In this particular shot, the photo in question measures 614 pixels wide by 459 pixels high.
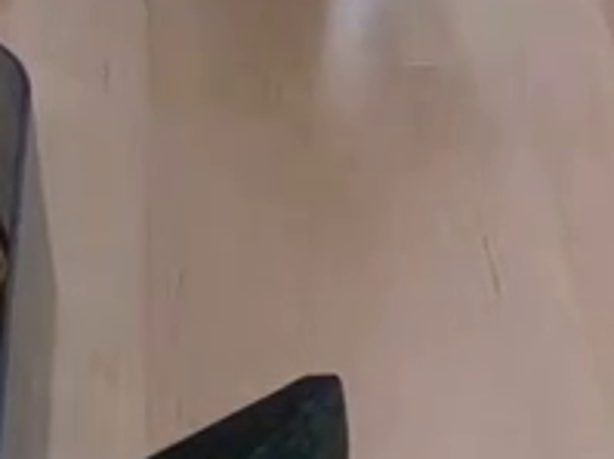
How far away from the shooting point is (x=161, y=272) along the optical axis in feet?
1.130

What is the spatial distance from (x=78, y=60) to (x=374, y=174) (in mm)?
115

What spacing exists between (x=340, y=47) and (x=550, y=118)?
8.7 centimetres

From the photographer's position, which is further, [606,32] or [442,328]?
[606,32]

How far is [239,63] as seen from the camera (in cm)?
40.0

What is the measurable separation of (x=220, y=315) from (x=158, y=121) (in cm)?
8.5

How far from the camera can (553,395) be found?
31.7 centimetres

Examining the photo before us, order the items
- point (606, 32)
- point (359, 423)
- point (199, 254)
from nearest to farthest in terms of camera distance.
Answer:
point (359, 423), point (199, 254), point (606, 32)

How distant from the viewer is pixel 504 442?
30.8 centimetres

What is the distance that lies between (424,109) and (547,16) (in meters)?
0.081

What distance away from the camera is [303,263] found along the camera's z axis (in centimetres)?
34.8

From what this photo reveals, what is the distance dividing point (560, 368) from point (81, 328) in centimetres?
15.0

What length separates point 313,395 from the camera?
102 millimetres

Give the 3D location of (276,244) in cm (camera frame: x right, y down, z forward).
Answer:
(-0.9, 0.5, 35.2)

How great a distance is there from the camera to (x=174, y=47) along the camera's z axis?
40.5cm

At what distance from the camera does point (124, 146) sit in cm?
37.5

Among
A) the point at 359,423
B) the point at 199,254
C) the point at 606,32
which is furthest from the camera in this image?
the point at 606,32

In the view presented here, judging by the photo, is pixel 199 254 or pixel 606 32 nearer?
pixel 199 254

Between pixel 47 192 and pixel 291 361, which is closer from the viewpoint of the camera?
pixel 291 361

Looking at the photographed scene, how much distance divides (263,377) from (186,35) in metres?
0.150

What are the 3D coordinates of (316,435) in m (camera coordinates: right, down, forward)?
(0.001, 0.021, 0.103)

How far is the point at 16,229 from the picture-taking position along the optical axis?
0.835 ft

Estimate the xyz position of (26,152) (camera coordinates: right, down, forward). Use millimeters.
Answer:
(-66, -19, 272)
